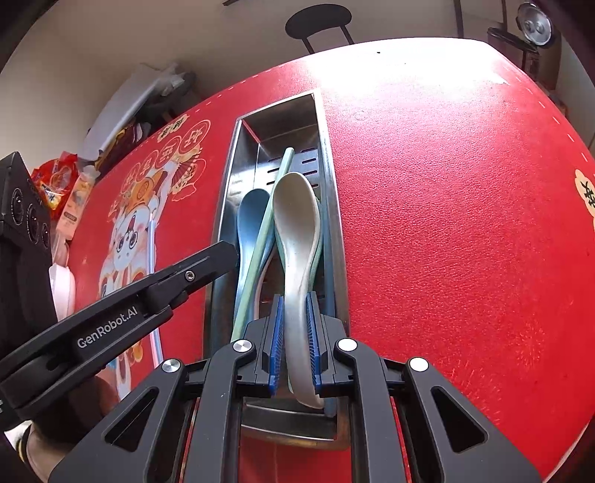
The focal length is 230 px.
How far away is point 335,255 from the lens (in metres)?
0.124

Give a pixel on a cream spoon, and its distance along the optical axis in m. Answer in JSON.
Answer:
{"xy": [296, 223], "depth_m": 0.142}

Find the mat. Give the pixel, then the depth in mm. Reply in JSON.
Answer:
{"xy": [446, 223], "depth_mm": 141}

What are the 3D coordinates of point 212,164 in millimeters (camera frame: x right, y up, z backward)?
(-106, 110, -277)

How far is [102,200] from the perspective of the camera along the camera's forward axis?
1.570 feet

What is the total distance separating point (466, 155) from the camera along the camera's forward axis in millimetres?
149

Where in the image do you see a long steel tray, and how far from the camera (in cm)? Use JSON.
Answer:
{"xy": [332, 186], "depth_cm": 14.1}

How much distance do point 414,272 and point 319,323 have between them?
0.087m

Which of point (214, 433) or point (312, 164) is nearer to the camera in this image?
point (214, 433)

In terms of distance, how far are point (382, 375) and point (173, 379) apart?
6.7cm

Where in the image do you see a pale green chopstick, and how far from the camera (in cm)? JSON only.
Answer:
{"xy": [266, 224], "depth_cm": 15.7}

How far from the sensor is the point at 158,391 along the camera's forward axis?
5.3 cm

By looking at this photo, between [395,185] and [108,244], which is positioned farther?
[108,244]

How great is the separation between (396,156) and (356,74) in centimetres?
17.2

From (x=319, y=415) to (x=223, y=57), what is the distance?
1.279 metres

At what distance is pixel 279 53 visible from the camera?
2.622ft

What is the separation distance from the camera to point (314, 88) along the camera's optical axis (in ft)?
0.852

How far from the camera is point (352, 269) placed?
6.25 inches

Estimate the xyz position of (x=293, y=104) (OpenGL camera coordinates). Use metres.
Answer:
(0.001, 0.146, -0.202)

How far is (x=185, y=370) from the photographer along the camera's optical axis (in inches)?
2.57

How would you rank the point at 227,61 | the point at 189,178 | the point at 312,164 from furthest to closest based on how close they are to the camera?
the point at 227,61
the point at 189,178
the point at 312,164
